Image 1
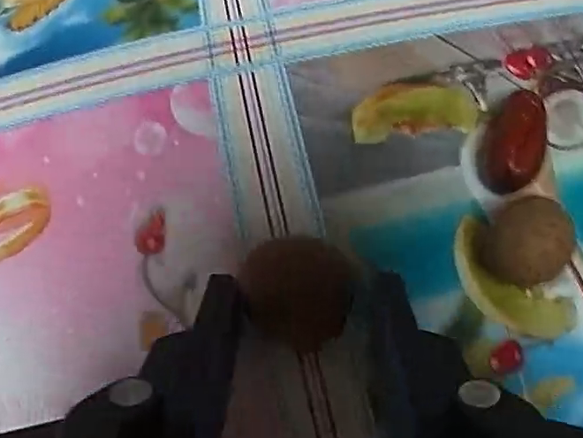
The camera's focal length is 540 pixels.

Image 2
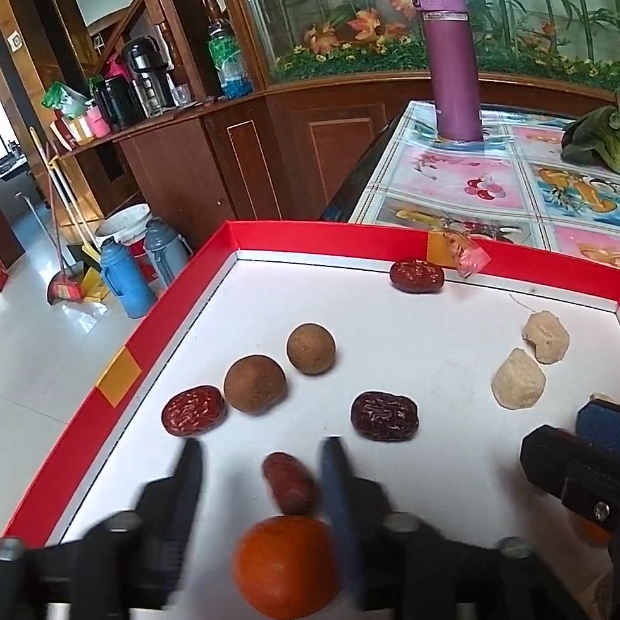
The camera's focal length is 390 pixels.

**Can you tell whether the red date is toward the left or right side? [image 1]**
Right

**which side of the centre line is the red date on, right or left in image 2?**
Left

